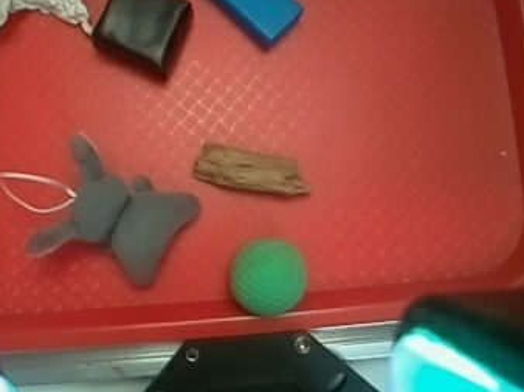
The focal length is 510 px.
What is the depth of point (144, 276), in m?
0.28
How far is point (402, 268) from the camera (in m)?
0.29
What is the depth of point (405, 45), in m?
0.31
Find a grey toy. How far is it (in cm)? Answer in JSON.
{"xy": [115, 220], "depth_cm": 26.4}
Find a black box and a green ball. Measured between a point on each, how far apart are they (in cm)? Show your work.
Black box: pixel (144, 28), depth ≈ 28.0 cm
Green ball: pixel (270, 278), depth ≈ 26.4 cm
Difference across the image ≈ 15.0 cm
Depth difference = 28.0 - 26.4 = 1.6 cm
Distance = √(difference across the image² + depth difference²) = √(15.0² + 1.6²) = 15.1 cm
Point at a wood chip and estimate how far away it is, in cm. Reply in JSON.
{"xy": [251, 169], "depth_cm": 28.3}
